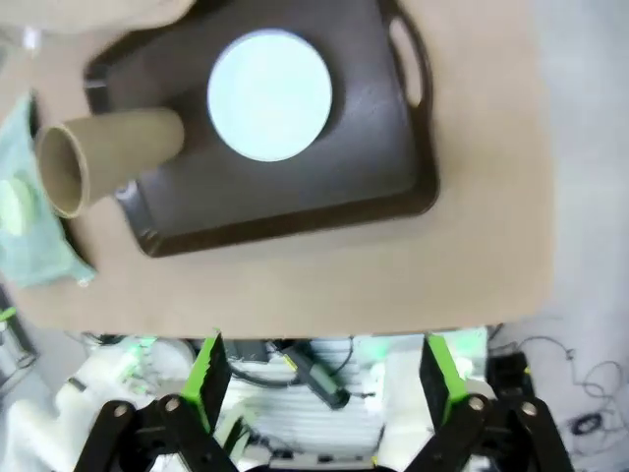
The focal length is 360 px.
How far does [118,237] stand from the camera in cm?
49.6

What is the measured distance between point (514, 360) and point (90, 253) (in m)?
1.679

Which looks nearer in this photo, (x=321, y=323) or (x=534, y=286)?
(x=534, y=286)

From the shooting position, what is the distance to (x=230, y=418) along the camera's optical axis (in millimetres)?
786

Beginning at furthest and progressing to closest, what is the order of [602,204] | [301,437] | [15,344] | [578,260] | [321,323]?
1. [15,344]
2. [578,260]
3. [602,204]
4. [301,437]
5. [321,323]

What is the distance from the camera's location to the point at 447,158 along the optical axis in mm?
332

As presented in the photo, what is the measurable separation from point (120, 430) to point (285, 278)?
0.366 meters

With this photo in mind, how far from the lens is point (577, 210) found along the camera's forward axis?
1.109m

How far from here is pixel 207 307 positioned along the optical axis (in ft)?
1.651

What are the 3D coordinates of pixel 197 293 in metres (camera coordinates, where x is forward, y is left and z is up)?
(0.498, 0.174, -0.074)

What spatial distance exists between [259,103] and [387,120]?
124 mm

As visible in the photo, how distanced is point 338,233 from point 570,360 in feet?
5.515

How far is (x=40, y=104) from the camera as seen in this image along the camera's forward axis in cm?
43.3

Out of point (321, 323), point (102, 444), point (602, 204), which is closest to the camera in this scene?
point (102, 444)

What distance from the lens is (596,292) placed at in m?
1.210

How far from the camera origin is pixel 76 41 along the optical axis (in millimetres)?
370

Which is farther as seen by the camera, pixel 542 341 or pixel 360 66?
pixel 542 341

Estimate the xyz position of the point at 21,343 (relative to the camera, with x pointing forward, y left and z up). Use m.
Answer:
(2.855, 3.263, -1.119)

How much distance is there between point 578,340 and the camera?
4.350 ft

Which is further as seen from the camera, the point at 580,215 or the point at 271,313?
the point at 580,215

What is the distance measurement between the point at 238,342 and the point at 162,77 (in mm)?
528

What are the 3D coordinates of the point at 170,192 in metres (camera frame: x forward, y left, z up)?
(0.429, 0.187, 0.064)

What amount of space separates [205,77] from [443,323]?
0.401m
